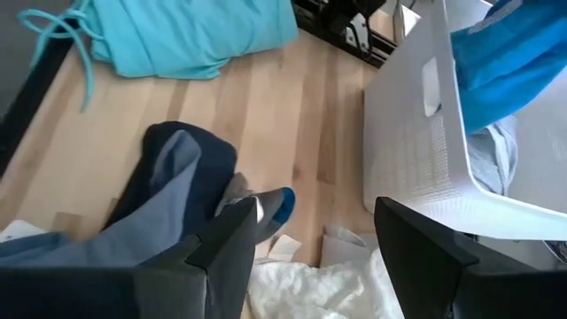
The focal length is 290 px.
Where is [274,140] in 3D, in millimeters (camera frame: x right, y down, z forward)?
(-21, -32, 444)

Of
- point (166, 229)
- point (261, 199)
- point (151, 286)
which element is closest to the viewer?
point (151, 286)

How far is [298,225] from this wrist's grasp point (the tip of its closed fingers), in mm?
322

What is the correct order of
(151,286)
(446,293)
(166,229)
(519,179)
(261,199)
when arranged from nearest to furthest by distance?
(151,286), (446,293), (166,229), (261,199), (519,179)

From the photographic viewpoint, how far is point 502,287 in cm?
5.0

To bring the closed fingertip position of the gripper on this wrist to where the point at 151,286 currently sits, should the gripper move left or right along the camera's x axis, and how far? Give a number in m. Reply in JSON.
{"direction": "left", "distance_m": 0.029}

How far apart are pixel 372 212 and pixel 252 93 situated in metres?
0.276

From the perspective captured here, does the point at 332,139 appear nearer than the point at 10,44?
No

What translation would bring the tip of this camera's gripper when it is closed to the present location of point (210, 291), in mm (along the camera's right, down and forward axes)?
(-27, 9, -48)

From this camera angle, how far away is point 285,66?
19.57 inches

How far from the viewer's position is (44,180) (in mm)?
301

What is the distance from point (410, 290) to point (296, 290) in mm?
300

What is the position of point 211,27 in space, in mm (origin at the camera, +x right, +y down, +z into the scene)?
(-102, -179, 382)

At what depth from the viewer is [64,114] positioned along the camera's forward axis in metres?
0.325

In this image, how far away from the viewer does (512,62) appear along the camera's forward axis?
1.091ft

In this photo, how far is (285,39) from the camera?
46.2 cm

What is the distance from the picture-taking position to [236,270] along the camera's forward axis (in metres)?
0.080

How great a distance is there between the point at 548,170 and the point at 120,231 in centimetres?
70.0

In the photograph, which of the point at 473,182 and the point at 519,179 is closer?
the point at 473,182

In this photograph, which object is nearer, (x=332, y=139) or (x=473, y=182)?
(x=473, y=182)

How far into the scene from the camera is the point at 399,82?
44.3 cm

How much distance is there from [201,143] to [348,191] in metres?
0.267

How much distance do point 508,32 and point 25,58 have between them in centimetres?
55.7

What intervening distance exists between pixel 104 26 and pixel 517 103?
1.693 feet

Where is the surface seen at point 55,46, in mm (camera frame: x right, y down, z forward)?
(-279, -138, 340)

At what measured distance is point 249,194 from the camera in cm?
31.6

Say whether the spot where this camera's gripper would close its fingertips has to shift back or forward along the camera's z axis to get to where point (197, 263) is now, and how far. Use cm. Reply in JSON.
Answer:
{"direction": "back", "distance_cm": 5.0}
